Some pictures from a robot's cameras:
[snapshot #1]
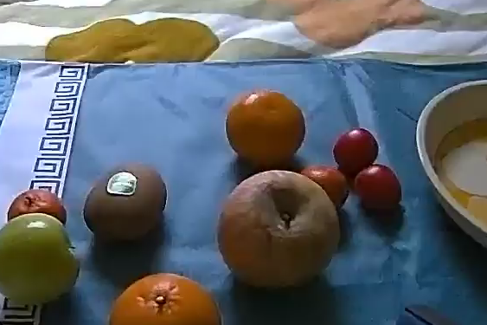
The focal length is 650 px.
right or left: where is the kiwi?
left
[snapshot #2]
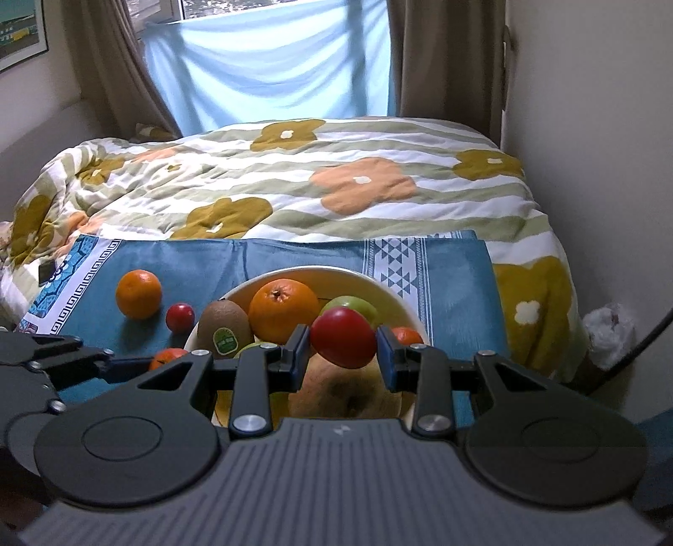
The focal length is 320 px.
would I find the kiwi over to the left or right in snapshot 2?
left
